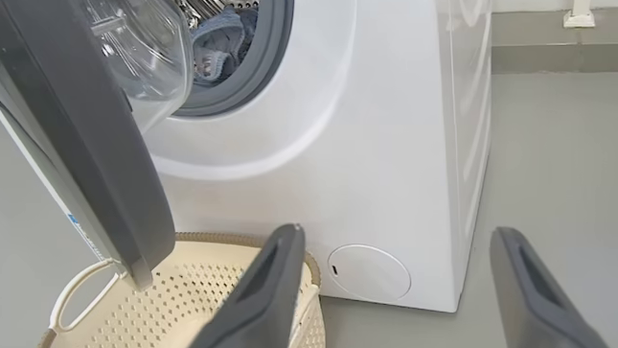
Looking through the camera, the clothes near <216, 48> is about 549 millimeters away.
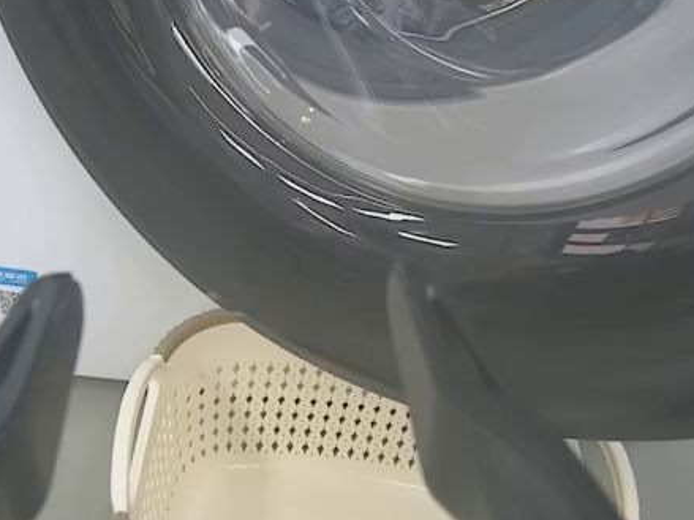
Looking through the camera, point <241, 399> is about 563 millimeters away.
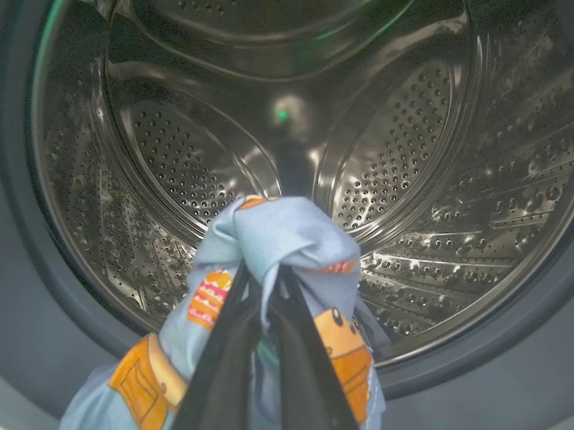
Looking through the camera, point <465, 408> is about 160 millimeters away.
